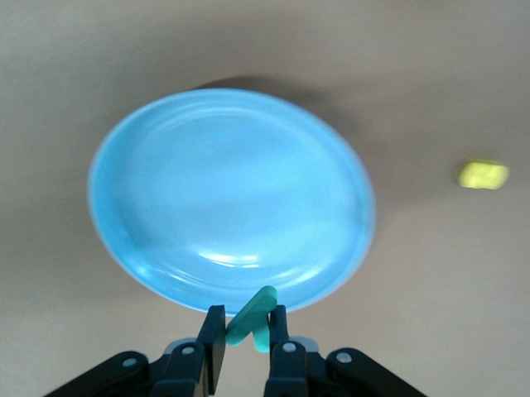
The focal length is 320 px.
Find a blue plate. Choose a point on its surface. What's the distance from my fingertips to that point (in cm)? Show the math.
Where the fingertips would meet: at (247, 323), depth: about 16.4 cm
Blue plate: at (225, 193), depth: about 23.8 cm
Ahead = object depth - fingertip depth = 23.8 - 16.4 = 7.4 cm
Right of the fingertips: about -2.1 cm
Down from the fingertips: about -6.8 cm
Total distance = sqrt(ahead^2 + right^2 + down^2) = sqrt(7.4^2 + (-2.1)^2 + (-6.8)^2) = 10.3 cm
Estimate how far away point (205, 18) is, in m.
0.180
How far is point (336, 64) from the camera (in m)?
0.190
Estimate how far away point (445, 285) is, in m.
0.287
